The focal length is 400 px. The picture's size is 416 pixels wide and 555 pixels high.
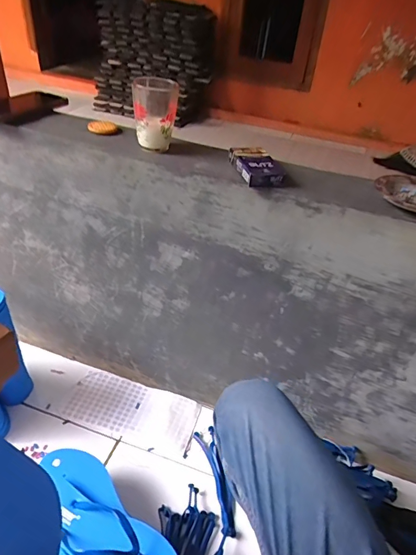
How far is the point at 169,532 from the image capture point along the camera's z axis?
2.147 feet

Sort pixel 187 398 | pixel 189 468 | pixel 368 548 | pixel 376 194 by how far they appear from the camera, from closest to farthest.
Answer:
pixel 368 548
pixel 376 194
pixel 189 468
pixel 187 398

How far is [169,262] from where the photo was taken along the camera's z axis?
2.213 ft

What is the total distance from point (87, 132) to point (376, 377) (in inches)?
24.01

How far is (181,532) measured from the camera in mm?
661

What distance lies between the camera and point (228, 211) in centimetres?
58.2

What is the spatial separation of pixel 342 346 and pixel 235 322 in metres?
0.18

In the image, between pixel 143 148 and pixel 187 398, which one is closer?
pixel 143 148

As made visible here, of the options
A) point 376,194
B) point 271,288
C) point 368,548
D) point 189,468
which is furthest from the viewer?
point 189,468

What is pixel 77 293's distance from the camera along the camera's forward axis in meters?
0.80

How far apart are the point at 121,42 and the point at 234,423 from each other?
1.93 metres

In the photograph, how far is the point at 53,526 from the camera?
279 mm

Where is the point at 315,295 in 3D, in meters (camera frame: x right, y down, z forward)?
(0.164, 0.028, 0.611)

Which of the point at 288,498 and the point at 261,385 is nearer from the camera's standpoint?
the point at 288,498

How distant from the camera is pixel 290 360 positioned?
0.70 metres

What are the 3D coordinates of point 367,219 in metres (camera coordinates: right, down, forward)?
(0.208, -0.076, 0.520)

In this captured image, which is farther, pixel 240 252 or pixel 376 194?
pixel 240 252

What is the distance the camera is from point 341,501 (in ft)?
1.49

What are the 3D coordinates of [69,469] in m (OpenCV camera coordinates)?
(-0.227, 0.315, 0.654)

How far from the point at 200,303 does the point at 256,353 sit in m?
0.14

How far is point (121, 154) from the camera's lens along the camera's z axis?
595mm

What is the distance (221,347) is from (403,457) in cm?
38.8

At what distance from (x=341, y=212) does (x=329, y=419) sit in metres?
0.42
